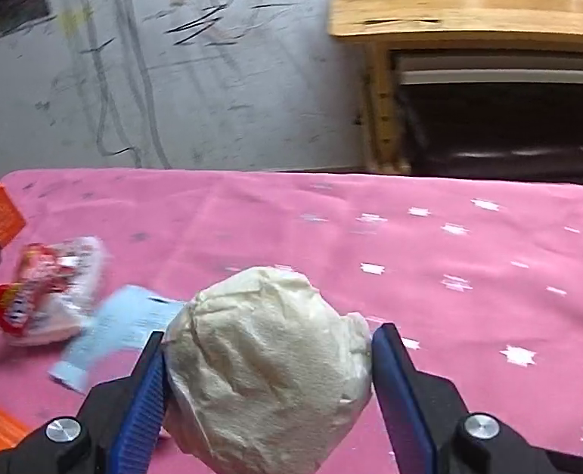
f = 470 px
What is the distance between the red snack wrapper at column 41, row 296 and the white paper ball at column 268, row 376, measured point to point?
18.4 centimeters
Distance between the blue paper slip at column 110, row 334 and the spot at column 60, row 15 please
159.0 centimeters
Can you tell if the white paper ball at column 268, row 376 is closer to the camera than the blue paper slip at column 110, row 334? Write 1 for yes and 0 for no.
1
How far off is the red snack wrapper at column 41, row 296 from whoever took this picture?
23.0 centimeters
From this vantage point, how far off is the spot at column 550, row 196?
28.5 centimeters
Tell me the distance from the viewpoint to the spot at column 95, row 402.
8.7 centimeters
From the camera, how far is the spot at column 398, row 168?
91.4 centimeters
